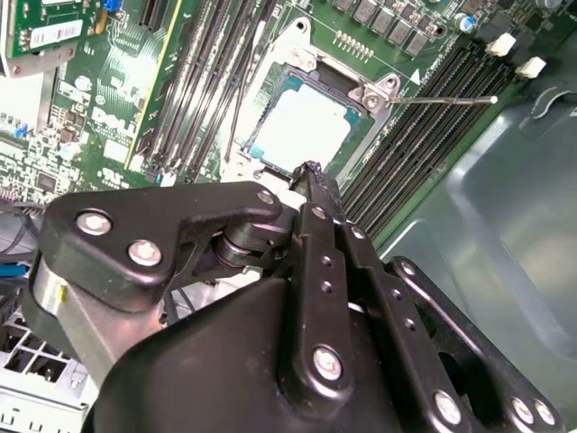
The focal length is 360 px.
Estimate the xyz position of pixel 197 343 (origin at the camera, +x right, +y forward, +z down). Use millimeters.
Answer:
(-16, 62, 22)

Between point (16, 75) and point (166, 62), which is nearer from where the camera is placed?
point (16, 75)

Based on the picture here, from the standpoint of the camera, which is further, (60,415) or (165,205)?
(60,415)

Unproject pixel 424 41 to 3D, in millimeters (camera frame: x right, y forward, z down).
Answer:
(68, 175, -85)

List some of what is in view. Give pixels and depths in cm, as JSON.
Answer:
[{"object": "thin lever", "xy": [446, 100], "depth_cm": 14.8}]

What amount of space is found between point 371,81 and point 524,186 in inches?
3.62

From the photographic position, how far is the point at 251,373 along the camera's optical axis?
0.202 ft

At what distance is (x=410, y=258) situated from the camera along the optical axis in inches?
8.69

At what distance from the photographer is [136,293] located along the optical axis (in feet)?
0.215

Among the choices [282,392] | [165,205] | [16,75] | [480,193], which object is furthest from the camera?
[480,193]

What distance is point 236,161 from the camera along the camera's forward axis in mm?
217

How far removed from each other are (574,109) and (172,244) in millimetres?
183

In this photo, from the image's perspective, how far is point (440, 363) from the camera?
76mm

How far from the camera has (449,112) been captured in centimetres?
19.8

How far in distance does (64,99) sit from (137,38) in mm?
60

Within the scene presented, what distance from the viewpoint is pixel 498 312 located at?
151 millimetres

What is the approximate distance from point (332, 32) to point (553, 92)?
11.2 centimetres

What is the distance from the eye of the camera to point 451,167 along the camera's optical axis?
0.220m
